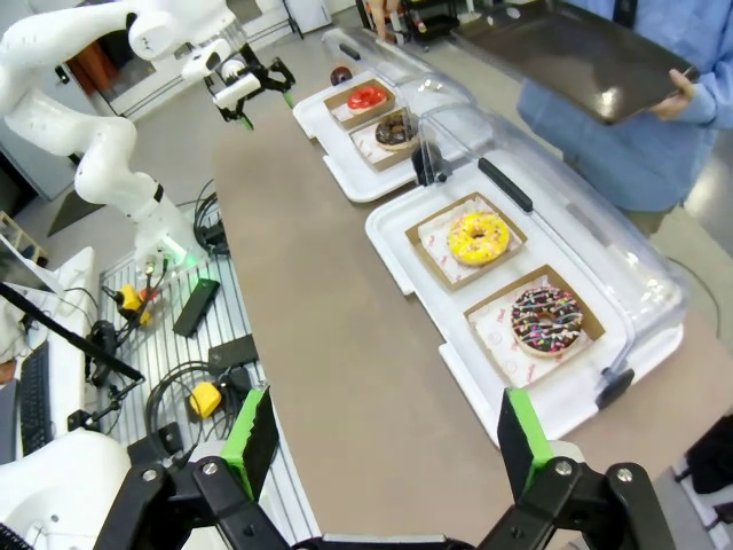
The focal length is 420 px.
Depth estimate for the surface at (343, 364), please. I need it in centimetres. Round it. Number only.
58

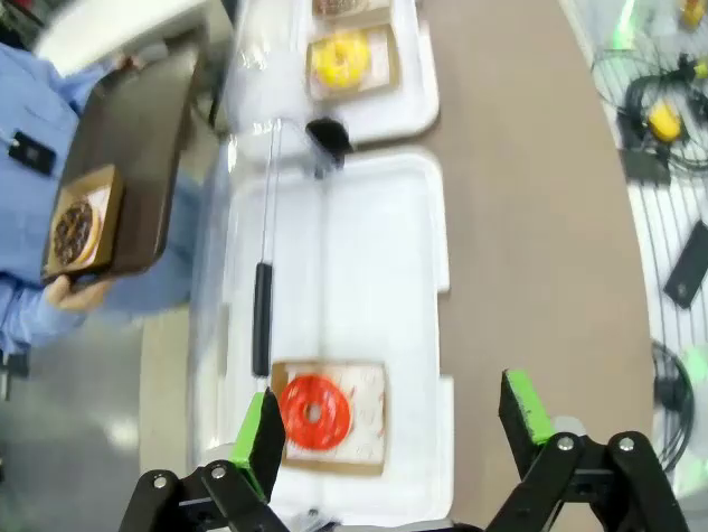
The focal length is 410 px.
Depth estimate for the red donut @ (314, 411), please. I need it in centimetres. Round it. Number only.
43

